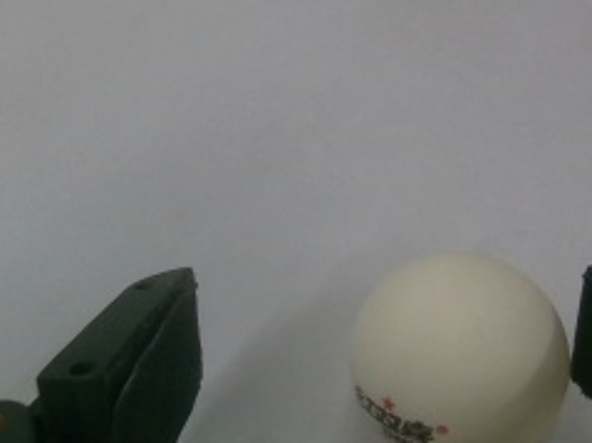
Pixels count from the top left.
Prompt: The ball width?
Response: 0.039 metres.

